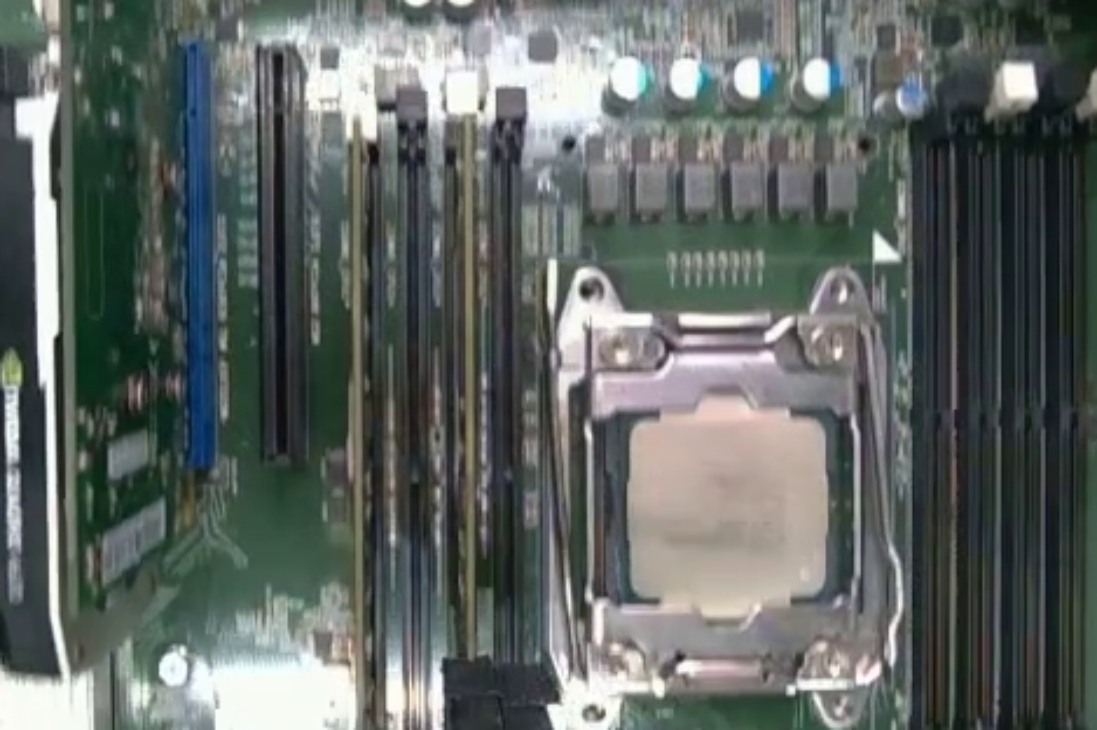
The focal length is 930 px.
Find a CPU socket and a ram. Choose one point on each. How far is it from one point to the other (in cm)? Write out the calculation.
CPU socket: pixel (721, 506), depth ≈ 19.9 cm
Ram: pixel (464, 478), depth ≈ 20.4 cm
Gap in the image plane ≈ 5.5 cm
Depth gap = 20.4 - 19.9 = 0.5 cm
Straight-line distance = √(gap in the image plane² + depth gap²) = √(5.5² + 0.5²) = 5.5 cm
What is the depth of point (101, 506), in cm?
14.4
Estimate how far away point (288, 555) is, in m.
0.206
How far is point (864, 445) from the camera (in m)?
0.205
